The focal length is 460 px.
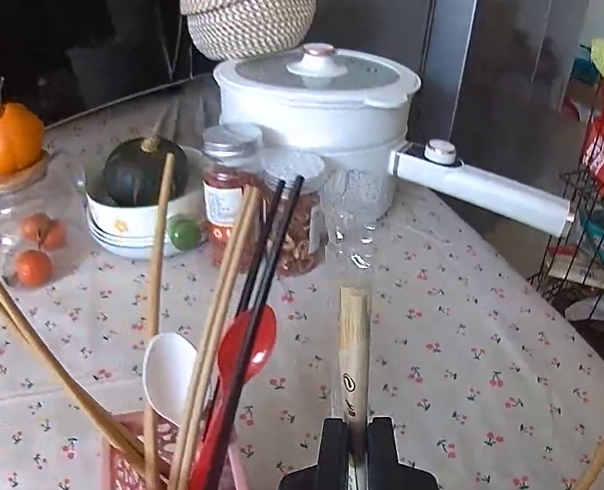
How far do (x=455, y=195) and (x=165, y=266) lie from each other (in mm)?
330

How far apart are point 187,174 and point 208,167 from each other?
0.101 metres

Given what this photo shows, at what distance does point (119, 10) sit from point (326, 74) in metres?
0.313

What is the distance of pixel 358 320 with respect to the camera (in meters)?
0.117

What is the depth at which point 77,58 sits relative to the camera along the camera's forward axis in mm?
534

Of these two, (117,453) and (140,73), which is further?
(140,73)

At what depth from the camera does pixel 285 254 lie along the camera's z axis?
485 millimetres

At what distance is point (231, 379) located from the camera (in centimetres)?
21.7

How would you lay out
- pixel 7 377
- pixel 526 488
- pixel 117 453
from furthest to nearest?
pixel 7 377 > pixel 526 488 > pixel 117 453

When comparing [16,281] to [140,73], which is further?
[140,73]

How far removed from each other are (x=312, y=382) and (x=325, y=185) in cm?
21.3

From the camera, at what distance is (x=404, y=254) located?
533 mm

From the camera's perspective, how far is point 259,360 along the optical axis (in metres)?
0.228

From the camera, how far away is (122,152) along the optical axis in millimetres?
490

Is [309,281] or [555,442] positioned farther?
[309,281]

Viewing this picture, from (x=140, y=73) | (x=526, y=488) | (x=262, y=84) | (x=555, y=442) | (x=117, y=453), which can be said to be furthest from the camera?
(x=140, y=73)

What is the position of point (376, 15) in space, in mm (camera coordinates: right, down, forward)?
(112, -389, 702)

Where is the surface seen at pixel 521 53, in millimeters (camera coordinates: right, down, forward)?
(434, -415, 824)

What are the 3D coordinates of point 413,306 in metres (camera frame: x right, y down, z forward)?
(0.113, 0.062, 0.460)

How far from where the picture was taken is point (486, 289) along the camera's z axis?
484 millimetres

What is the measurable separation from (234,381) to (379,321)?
25.2 cm

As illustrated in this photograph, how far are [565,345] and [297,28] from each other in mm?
486

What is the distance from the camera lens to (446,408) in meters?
0.356
